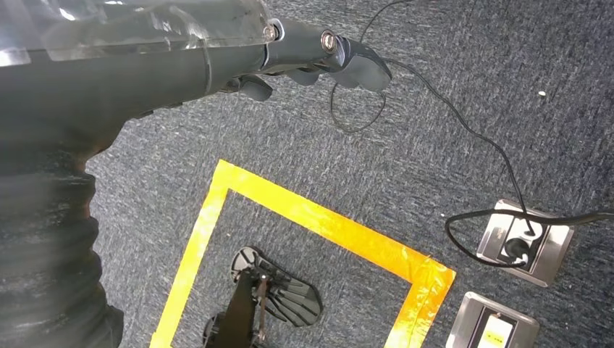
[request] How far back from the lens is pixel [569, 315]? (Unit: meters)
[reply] It's 0.485 meters away.
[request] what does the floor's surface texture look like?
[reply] It has a speckled, streaky carpet texture in dark and lighter grey.
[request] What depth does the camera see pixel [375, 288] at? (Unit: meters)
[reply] Estimated at 0.599 meters.
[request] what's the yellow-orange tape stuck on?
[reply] on the carpeted floor
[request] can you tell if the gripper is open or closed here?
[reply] No, I can't clearly tell whether it's open or closed from this view.
